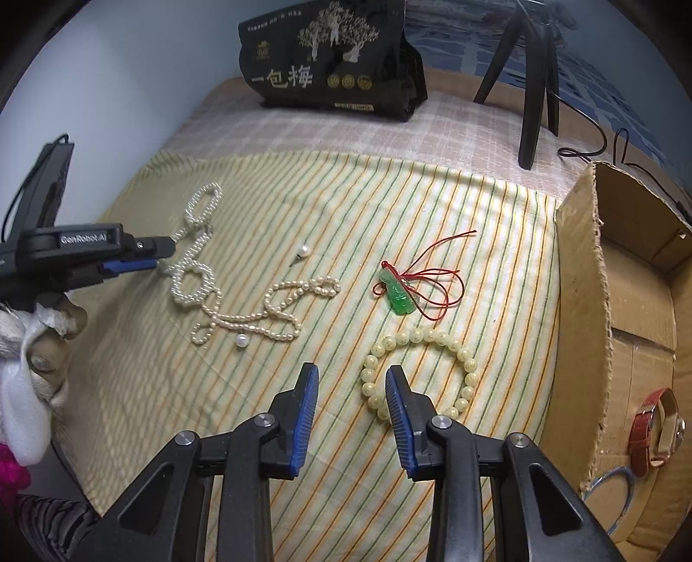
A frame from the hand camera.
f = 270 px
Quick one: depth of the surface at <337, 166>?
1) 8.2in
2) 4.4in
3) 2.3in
1
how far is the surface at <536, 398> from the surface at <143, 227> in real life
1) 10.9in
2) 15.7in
2
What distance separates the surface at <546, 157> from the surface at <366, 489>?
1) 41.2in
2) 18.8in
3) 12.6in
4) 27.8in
3
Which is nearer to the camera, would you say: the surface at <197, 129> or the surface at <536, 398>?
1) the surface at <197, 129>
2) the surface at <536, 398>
2
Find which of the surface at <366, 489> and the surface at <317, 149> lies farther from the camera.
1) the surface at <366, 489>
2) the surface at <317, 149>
2
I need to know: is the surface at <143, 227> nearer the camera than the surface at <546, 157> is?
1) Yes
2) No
2
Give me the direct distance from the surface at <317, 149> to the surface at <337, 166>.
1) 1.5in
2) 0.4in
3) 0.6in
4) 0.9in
1
